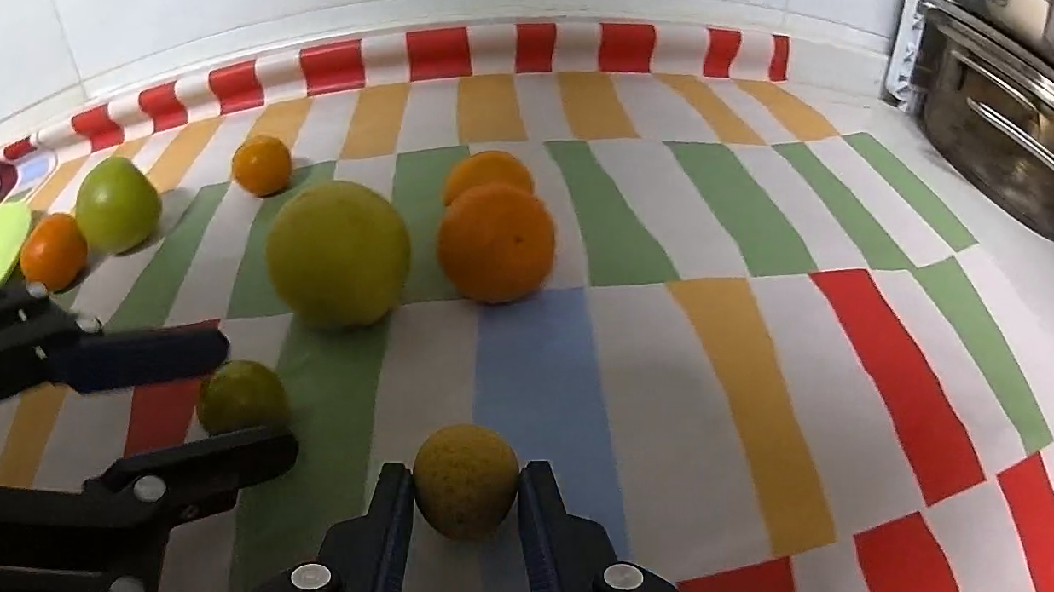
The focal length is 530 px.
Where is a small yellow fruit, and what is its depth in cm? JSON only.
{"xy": [466, 479], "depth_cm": 11.3}
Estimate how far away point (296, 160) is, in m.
0.276
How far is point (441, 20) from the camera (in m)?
0.322
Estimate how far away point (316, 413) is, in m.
0.161
